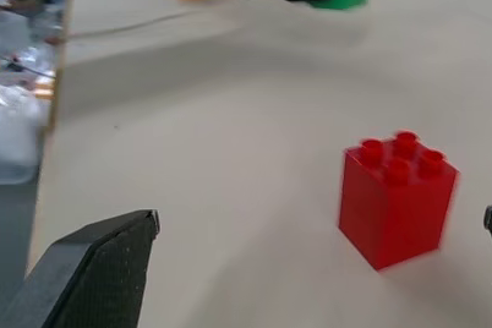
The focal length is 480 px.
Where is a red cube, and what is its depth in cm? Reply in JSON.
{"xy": [397, 198], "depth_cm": 16.3}
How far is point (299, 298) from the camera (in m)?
0.165
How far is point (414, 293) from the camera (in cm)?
16.8
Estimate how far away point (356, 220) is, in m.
0.184
